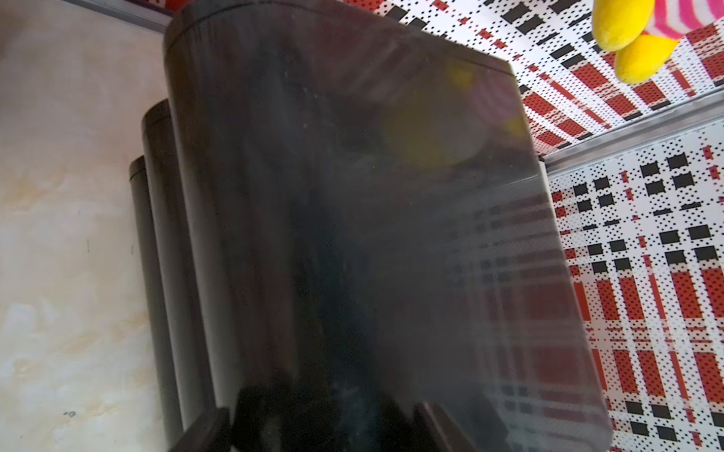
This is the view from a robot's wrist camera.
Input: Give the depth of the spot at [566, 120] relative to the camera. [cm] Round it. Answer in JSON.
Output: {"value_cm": 60}
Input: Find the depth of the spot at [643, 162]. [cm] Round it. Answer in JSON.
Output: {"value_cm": 64}
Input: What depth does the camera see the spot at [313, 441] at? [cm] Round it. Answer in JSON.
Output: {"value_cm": 8}
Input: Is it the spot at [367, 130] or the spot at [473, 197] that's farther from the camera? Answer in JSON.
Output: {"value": "spot at [473, 197]"}
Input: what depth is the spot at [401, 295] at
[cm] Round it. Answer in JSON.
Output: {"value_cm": 12}
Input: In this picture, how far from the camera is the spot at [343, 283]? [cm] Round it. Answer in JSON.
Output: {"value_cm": 10}
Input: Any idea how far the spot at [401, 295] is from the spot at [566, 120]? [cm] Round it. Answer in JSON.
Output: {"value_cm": 60}
